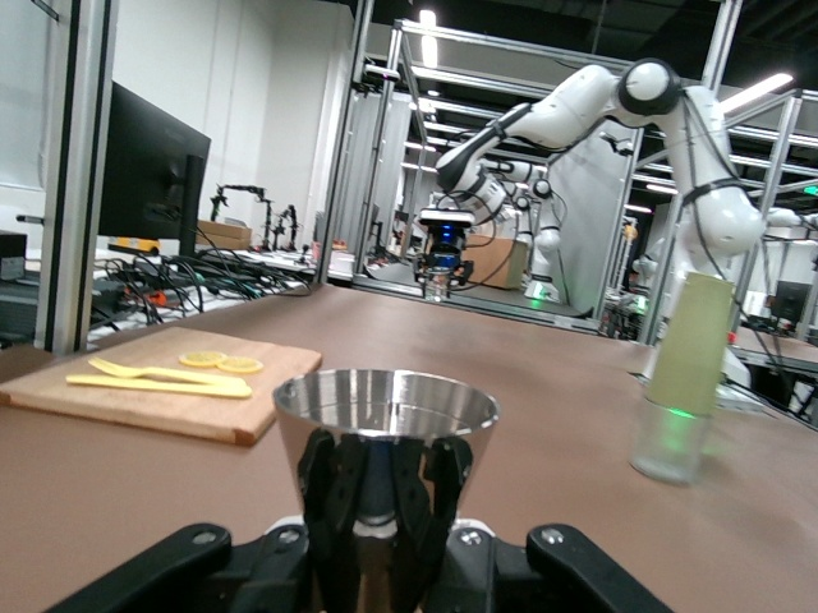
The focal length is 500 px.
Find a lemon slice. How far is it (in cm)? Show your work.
Pixel: (237, 364)
Endpoints: (216, 365), (262, 365)
Apparent size = 262 − 216 = 46 px
True size ≈ 5.8 cm
Depth = focal length × true size / apparent size = 500 × 5.8 / 46 = 63.0 cm
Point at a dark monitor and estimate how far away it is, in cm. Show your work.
Pixel: (157, 153)
Endpoints: (143, 238), (162, 111)
Apparent size = √((162 − 143)² + (238 − 111)²) = 128 px
True size ≈ 31.5 cm
Depth = focal length × true size / apparent size = 500 × 31.5 / 128 = 123.0 cm
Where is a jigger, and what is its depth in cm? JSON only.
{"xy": [385, 446], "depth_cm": 8.2}
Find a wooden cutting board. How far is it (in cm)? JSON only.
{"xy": [225, 420], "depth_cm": 46.5}
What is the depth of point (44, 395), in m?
0.45
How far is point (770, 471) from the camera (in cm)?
64.6
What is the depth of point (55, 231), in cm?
56.0
